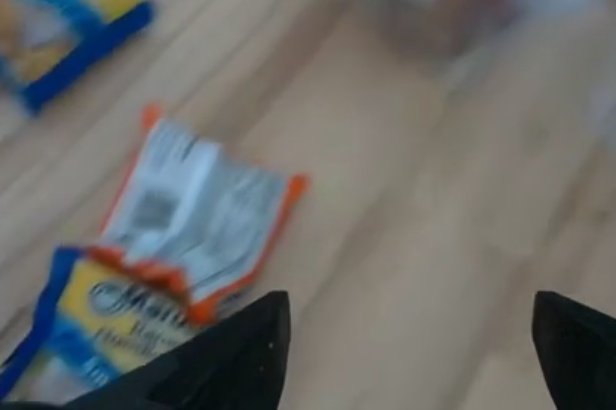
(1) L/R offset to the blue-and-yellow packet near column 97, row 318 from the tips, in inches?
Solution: Left 6.8 inches.
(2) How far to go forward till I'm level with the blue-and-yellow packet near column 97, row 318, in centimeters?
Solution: About 14.7 centimeters.
